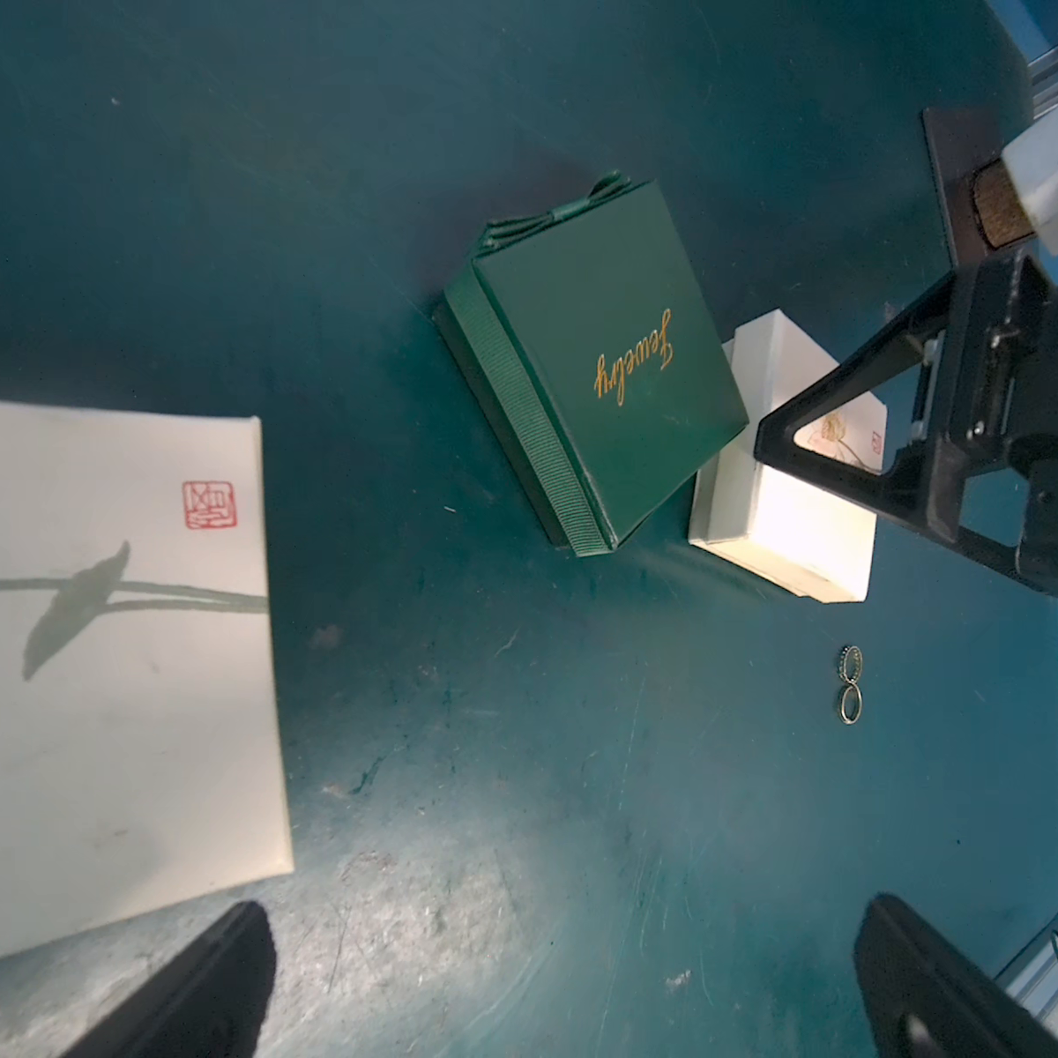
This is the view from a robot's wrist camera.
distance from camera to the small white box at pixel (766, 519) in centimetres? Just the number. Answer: 22.0
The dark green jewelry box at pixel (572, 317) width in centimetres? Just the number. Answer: 8.4
